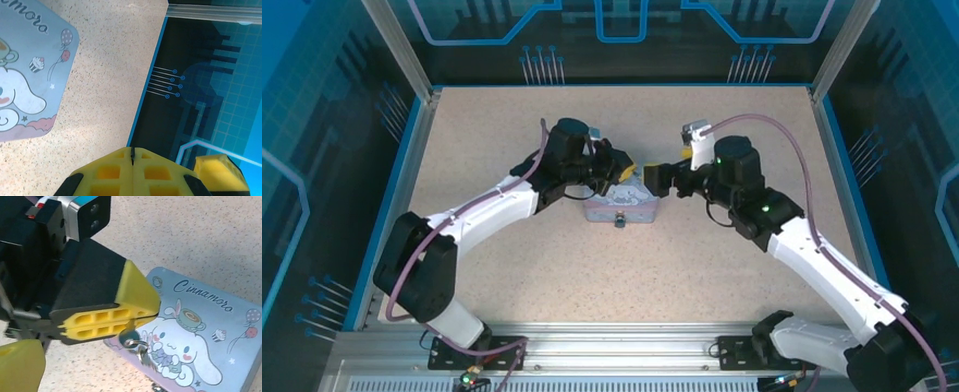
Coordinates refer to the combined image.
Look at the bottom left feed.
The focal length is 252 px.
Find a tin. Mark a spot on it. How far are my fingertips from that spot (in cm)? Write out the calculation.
Where the fingertips would meet: at (167, 352), depth ≈ 9.3 cm
Tin: at (227, 327), depth ≈ 27.8 cm
Ahead = object depth - fingertip depth = 27.8 - 9.3 = 18.5 cm
Right of the fingertips ≈ 6.9 cm
Down from the fingertips ≈ 4.1 cm
Total distance = √(ahead² + right² + down²) = √(18.5² + 6.9² + 4.1²) = 20.2 cm
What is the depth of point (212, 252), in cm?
44.8
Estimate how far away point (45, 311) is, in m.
0.142
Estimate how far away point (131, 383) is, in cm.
34.8
